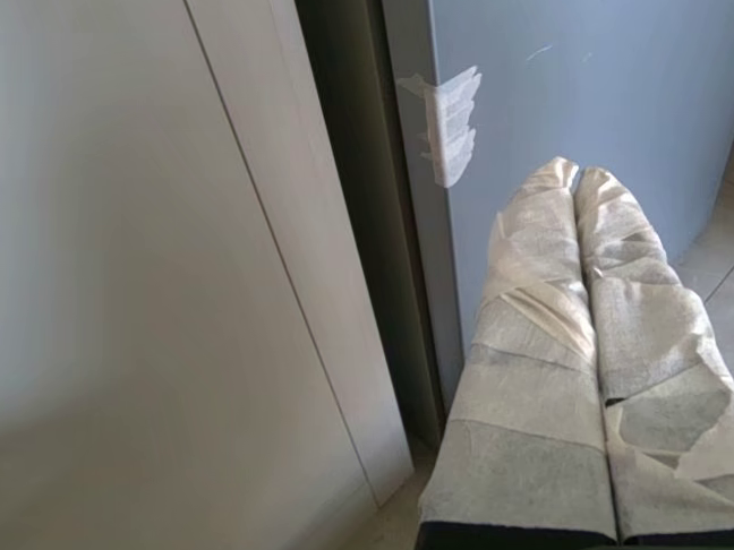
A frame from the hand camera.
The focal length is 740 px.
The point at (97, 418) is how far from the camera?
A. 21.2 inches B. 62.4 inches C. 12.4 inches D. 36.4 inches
A
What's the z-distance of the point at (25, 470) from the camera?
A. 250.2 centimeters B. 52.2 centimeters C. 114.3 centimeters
B
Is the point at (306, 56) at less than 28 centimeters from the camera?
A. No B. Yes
A
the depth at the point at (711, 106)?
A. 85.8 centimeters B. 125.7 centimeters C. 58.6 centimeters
A
